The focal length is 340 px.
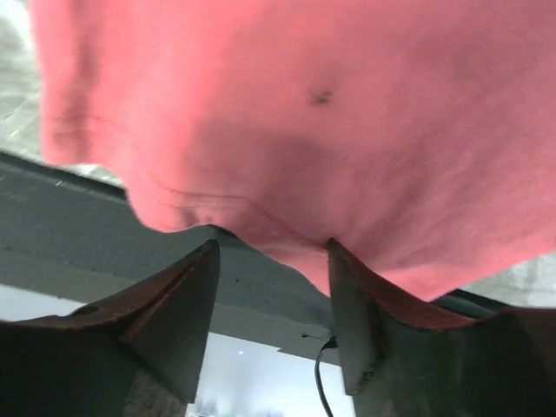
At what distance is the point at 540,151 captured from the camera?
0.328ft

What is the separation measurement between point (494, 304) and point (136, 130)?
0.18 m

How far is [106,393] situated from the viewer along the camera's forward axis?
0.207 ft

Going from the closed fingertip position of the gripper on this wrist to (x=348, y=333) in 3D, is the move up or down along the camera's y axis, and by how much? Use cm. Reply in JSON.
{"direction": "down", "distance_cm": 2.0}

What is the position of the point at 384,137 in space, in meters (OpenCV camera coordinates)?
(0.030, -0.021, 0.102)

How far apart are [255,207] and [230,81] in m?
0.05

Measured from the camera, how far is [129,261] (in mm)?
173

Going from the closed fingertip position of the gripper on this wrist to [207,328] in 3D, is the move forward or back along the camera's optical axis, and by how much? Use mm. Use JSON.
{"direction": "back", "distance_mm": 20}

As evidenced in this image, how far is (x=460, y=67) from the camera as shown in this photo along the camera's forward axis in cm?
8.4

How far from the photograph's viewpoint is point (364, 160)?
0.360 feet

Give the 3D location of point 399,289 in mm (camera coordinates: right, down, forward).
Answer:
(31, 23, 93)

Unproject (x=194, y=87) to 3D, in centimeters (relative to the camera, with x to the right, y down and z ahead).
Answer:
(-2.6, -3.4, 9.6)

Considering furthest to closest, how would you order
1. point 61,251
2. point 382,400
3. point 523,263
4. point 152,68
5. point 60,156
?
point 61,251 → point 523,263 → point 60,156 → point 152,68 → point 382,400

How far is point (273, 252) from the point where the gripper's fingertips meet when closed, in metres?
0.001

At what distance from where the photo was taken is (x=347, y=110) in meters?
0.10

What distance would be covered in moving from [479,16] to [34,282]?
0.25 meters

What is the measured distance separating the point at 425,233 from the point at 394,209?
19 mm

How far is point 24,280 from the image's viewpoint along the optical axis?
0.21 meters

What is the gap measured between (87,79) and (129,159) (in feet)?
0.10

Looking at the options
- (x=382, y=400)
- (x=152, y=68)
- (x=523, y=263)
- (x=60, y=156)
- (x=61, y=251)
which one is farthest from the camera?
(x=61, y=251)

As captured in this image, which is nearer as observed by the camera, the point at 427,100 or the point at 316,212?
the point at 427,100

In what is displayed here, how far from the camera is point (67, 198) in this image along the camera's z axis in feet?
0.46

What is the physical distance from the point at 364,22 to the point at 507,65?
0.122 feet

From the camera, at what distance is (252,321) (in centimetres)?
21.6

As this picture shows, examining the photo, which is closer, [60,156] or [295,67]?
[295,67]

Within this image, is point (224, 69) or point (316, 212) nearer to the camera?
point (224, 69)

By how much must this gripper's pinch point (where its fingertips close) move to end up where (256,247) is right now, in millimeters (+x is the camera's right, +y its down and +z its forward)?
(-7, -1, -2)
